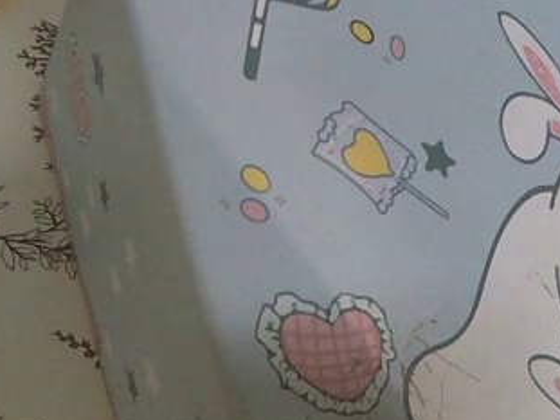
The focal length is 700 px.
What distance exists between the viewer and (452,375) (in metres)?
0.094

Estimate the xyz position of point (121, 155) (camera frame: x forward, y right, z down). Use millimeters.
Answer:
(104, -23, -8)

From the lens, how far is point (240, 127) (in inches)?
3.63

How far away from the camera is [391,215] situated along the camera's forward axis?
0.097 meters

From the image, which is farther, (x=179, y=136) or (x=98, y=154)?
(x=98, y=154)

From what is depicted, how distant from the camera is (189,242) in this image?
0.280 ft

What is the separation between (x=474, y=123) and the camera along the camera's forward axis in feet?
0.357

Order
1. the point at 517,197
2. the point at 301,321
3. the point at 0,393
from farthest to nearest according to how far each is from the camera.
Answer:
1. the point at 0,393
2. the point at 517,197
3. the point at 301,321

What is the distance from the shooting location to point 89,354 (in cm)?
14.7

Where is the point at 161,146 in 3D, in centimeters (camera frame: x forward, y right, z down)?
(8.8, -1.4, -0.8)

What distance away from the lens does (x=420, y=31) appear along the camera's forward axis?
0.358 feet

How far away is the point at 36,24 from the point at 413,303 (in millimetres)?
115

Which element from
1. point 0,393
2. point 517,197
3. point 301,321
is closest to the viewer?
point 301,321

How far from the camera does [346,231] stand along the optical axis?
0.307 ft

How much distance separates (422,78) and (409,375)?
45 mm

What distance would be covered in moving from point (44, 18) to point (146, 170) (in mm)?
89

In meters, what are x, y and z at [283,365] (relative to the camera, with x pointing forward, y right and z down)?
(0.085, 0.000, 0.019)

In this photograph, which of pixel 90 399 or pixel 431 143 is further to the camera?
pixel 90 399

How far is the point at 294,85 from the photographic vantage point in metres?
0.097

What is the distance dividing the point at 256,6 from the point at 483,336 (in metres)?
0.056

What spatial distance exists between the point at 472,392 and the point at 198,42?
0.060 meters

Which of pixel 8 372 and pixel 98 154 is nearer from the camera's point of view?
pixel 98 154
